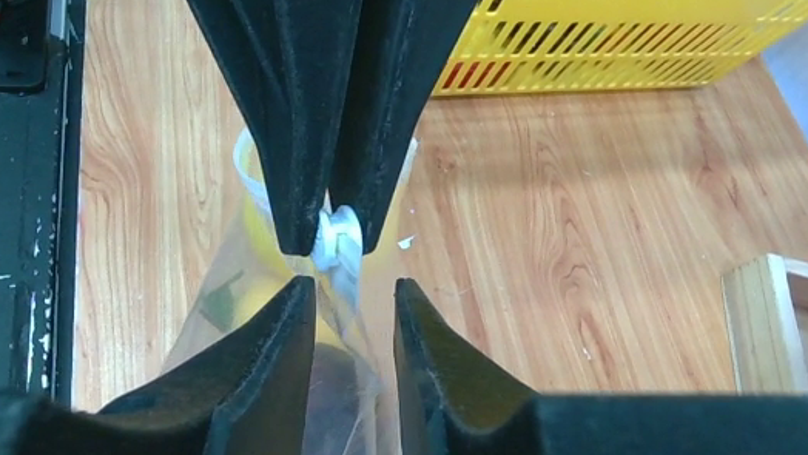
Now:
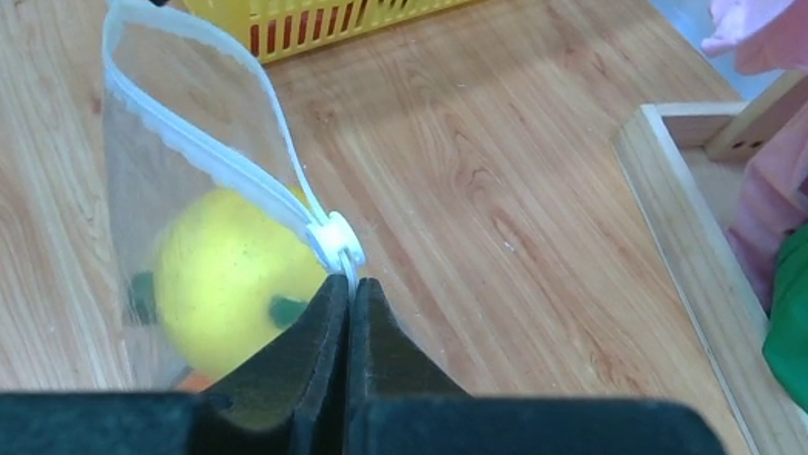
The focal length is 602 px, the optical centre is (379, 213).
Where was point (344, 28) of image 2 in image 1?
[491, 85]
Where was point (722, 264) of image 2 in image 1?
out of view
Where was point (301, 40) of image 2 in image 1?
[447, 86]
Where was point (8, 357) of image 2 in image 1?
[95, 310]
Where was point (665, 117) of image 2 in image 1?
[790, 274]
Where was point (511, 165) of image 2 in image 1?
[612, 271]
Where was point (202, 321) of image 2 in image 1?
hidden
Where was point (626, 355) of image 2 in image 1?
out of view
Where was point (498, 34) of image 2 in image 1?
[639, 131]
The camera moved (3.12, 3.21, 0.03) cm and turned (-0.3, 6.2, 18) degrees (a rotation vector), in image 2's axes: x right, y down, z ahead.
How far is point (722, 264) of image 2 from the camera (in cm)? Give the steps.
Match in image 1: out of view, so can't triangulate
Depth by eye ≈ 43.4 cm
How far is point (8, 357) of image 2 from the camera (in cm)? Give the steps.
Match in image 1: (95, 310)
Lens distortion: small
Corrected for the turn = (95, 310) rotated by (0.3, -6.2, -18) degrees = (59, 410)
Parallax in y = 410 - 357 = 53 px
Pixels from centre = 410 - 213 = 197 px
Depth = (focal length · move down - pixels from centre · move ahead) / parallax = (602 · 3.21 - 197 · 0.03) / 53 = (1932.42 - 5.91) / 53 = 1926.51 / 53 = 36.3 cm
